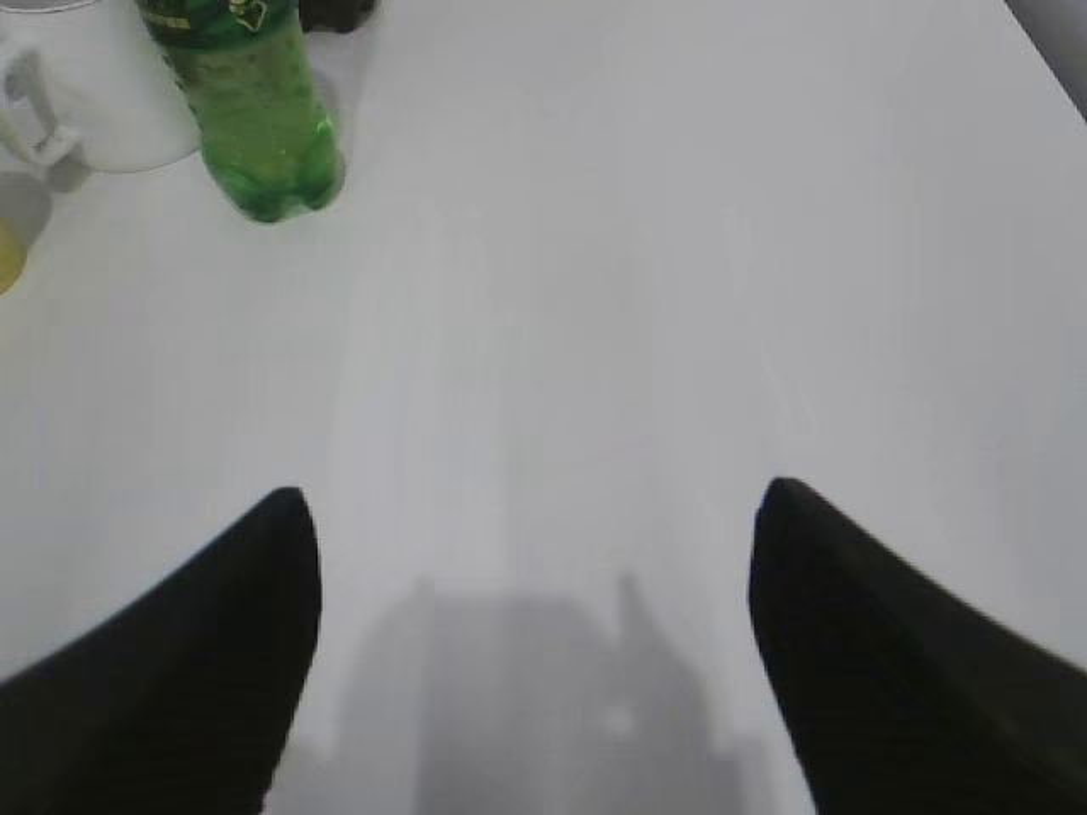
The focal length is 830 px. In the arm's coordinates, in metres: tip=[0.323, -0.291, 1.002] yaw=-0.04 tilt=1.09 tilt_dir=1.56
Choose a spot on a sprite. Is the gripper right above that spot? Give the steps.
Sprite: pixel (247, 102)
Where the gripper would land: (568, 800)
Gap right in the picture: about -0.113 m
Gap up in the picture: about 0.233 m
Picture right, in the arm's axes = (cos(yaw), sin(yaw)) = (cos(-0.04), sin(-0.04)) = (0.999, -0.040)
Picture up, in the arm's axes = (-sin(yaw), cos(yaw)) = (0.040, 0.999)
Move = gap right * picture right + gap up * picture up = -0.113 * (0.999, -0.040) + 0.233 * (0.040, 0.999) = (-0.104, 0.237) m
Goal = tip + move = (0.323, -0.291) + (-0.104, 0.237) = (0.219, -0.054) m
Length of the move = sqrt((-0.104)^2 + 0.237^2) = 0.259 m
Lined up (within 0.02 m)? 0.259 >= 0.02, so no
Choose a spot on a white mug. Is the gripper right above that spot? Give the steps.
White mug: pixel (77, 94)
Where the gripper would land: (568, 800)
Gap right in the picture: about -0.197 m
Gap up in the picture: about 0.264 m
Picture right, in the arm's axes = (cos(yaw), sin(yaw)) = (cos(-0.04), sin(-0.04)) = (0.999, -0.040)
Picture up, in the arm's axes = (-sin(yaw), cos(yaw)) = (0.040, 0.999)
Move = gap right * picture right + gap up * picture up = -0.197 * (0.999, -0.040) + 0.264 * (0.040, 0.999) = (-0.186, 0.272) m
Goal = tip + move = (0.323, -0.291) + (-0.186, 0.272) = (0.137, -0.019) m
Length of the move = sqrt((-0.186)^2 + 0.272^2) = 0.330 m
Lined up (within 0.02 m)? 0.330 >= 0.02, so no
